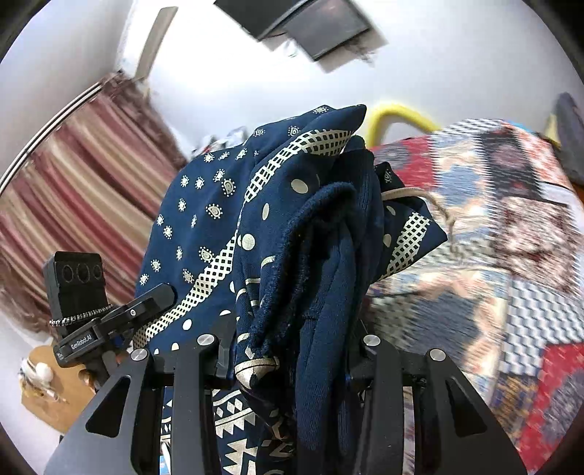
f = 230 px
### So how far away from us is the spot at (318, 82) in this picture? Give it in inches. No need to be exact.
43

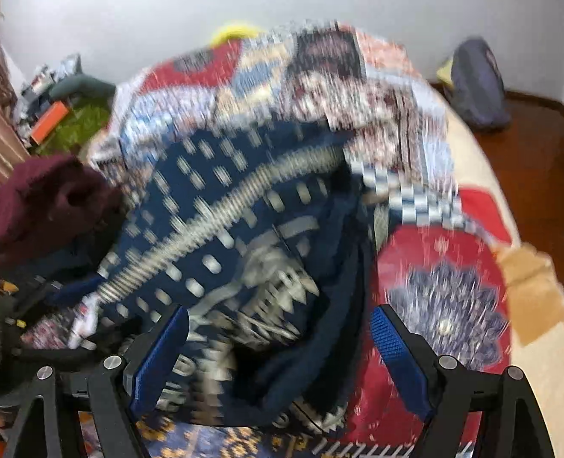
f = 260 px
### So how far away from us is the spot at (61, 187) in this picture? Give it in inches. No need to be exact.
10

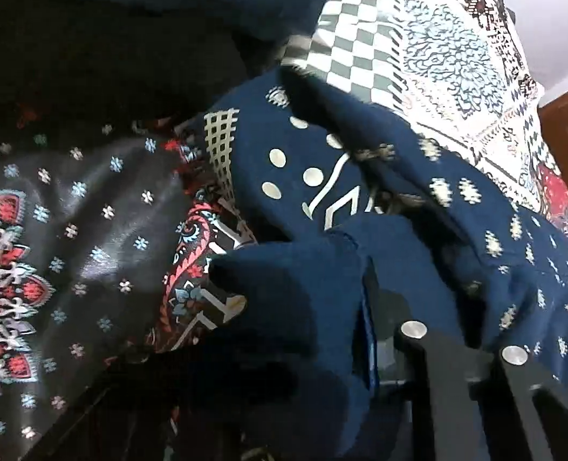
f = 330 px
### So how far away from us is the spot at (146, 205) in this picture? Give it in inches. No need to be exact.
6

